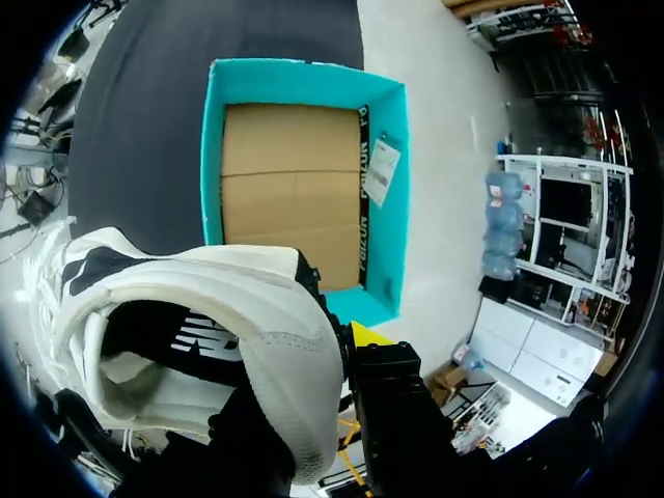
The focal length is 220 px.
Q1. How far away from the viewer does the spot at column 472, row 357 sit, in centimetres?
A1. around 204.0 centimetres

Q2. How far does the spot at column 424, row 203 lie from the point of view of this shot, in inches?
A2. around 60.3 inches

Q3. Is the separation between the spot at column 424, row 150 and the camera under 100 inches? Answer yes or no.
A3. yes

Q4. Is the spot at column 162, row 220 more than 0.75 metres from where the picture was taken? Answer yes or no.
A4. no

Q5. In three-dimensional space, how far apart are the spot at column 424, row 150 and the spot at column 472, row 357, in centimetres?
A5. around 239.8 centimetres

